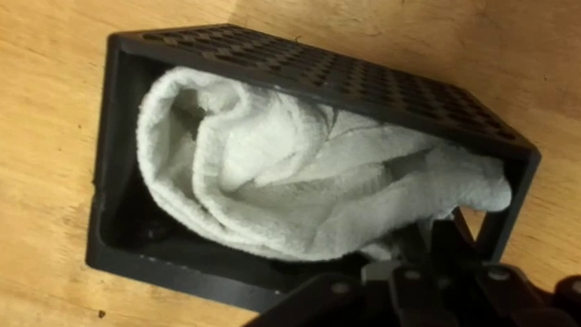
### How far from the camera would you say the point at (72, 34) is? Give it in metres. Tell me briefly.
It's 0.297m away.

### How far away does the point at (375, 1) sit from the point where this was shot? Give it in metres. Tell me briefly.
I'd say 0.266m.

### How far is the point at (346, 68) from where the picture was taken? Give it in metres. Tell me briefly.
0.223m from the camera.

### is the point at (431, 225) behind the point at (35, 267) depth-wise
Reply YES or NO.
NO

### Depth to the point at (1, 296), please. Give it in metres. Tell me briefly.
Depth: 0.358m.

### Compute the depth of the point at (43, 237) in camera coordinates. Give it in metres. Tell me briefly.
Depth: 0.340m.

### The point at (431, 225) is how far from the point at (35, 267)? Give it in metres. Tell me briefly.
About 0.286m, straight-line.

